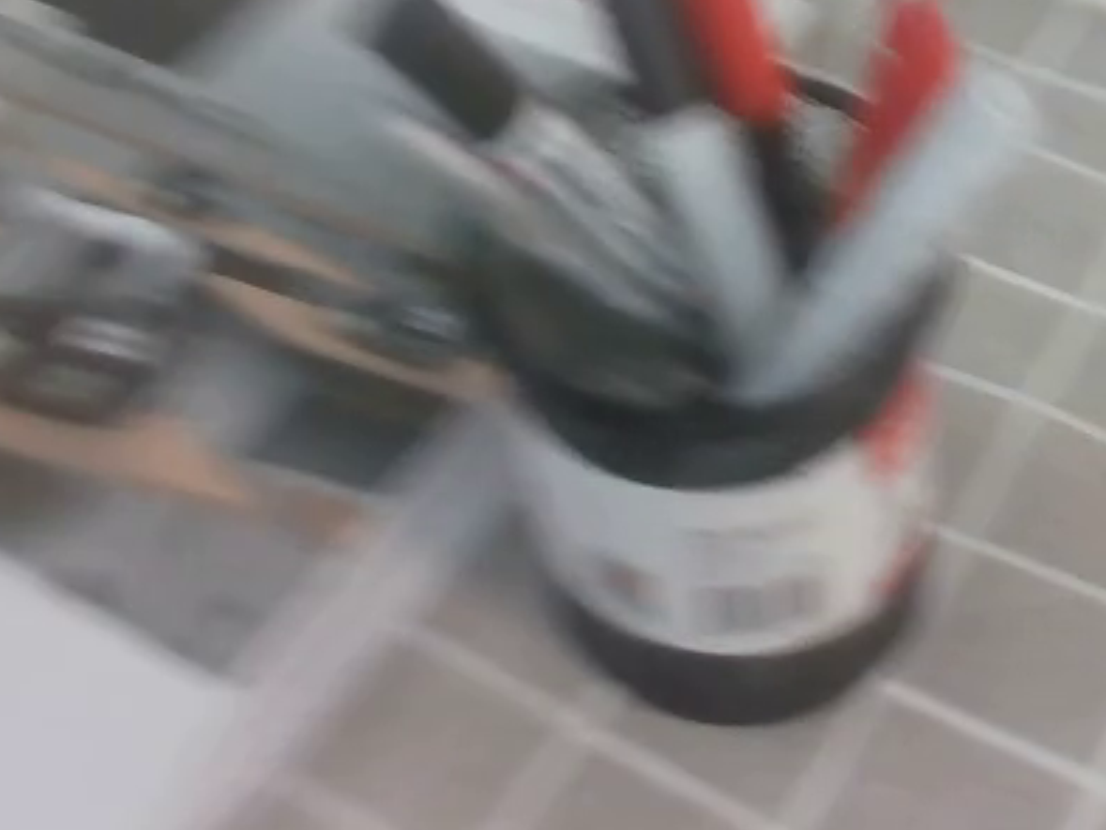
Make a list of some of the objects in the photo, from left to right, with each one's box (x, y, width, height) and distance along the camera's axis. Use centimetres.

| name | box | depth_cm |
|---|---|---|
| black pen cup | [462, 234, 492, 492] | 30.1 |
| white marker | [732, 65, 304, 343] | 28.4 |

